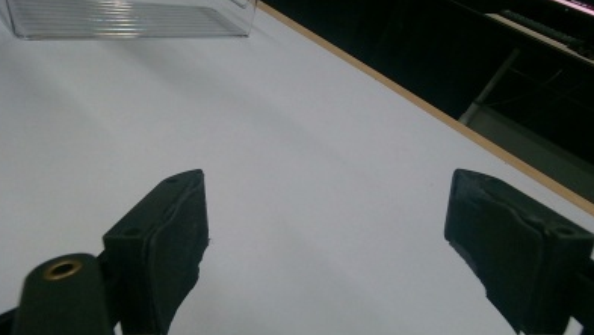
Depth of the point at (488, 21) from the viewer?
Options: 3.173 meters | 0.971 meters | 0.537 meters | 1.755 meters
0.971 meters

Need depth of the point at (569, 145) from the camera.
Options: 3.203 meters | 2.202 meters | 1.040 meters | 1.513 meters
1.513 meters

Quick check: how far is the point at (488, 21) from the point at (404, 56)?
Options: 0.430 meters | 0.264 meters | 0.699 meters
0.699 meters

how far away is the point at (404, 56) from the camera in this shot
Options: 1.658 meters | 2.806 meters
1.658 meters

